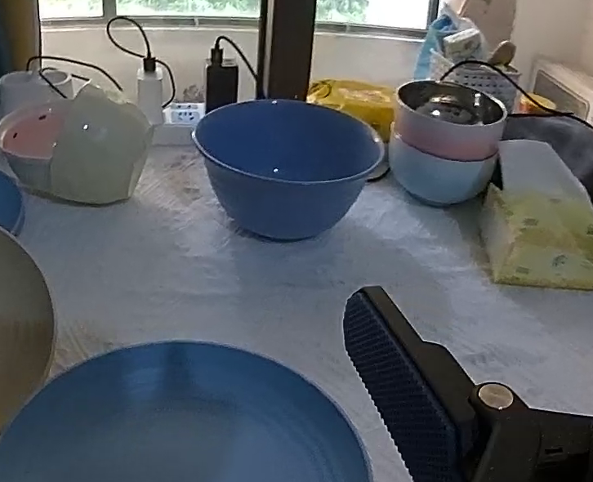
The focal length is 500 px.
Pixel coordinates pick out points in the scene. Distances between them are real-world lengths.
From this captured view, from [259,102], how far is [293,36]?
263mm

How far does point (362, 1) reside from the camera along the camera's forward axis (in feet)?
6.97

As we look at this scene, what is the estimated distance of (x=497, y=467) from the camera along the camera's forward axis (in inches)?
2.69

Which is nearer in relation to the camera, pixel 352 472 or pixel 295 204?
pixel 352 472

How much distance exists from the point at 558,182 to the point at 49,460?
1.466 feet

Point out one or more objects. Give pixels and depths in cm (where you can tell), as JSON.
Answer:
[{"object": "empty deep blue bowl", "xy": [287, 167], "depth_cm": 49.8}, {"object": "tissue pack", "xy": [545, 244], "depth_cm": 40.0}, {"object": "steel bowl", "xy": [451, 109]}, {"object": "pink bowl", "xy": [35, 134], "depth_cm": 44.9}, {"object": "tilted cream bowl", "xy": [104, 146], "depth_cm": 39.0}, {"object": "cloth-covered worktop", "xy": [206, 269], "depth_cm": 39.8}]

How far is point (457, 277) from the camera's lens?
424mm

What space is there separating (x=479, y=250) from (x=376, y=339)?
0.39 meters

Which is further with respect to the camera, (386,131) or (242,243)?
(386,131)

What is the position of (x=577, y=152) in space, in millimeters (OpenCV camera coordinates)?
(329, -81, 508)

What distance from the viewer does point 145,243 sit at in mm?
409

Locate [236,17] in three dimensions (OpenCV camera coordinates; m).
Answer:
(-0.230, -0.948, 1.987)

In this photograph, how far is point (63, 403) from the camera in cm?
25.4

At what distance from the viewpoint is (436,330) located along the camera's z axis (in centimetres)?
37.2

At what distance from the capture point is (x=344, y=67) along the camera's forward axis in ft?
7.00

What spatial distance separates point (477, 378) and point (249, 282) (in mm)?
191

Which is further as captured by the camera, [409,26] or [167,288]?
[409,26]

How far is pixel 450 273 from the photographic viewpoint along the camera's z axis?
427 millimetres
